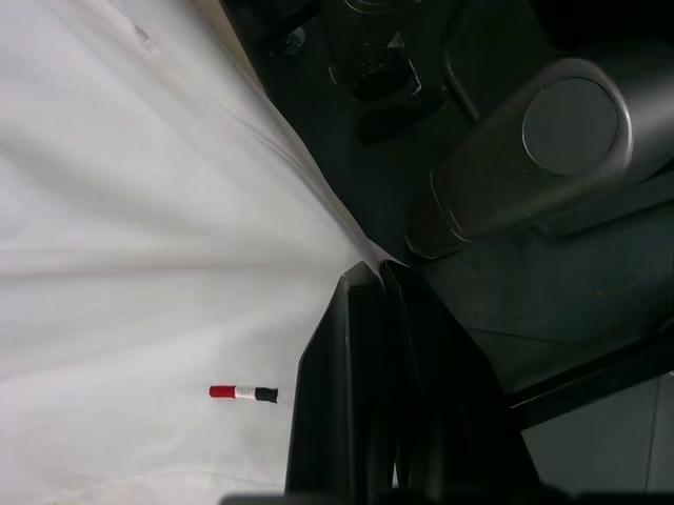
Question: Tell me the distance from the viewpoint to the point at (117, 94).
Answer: 113 millimeters.

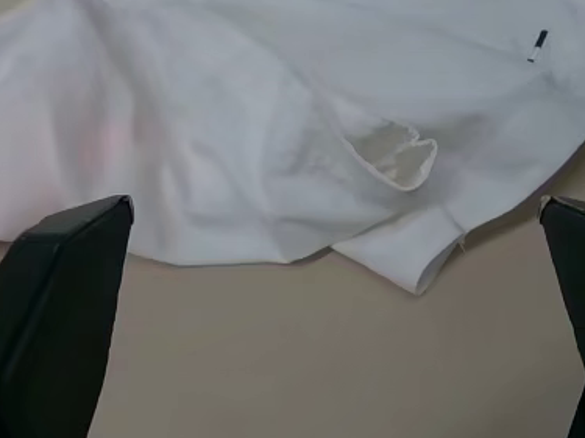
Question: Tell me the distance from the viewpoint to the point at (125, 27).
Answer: 337 millimeters.

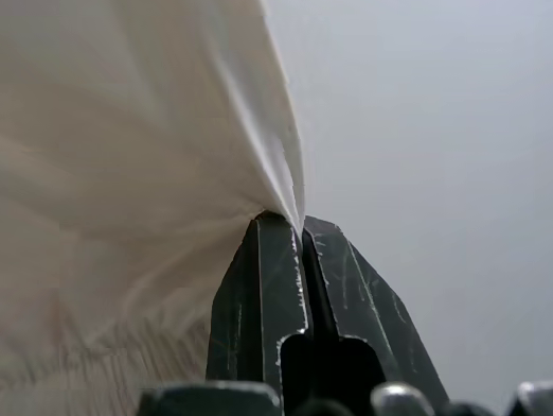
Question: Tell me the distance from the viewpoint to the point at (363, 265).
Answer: 70 millimeters.

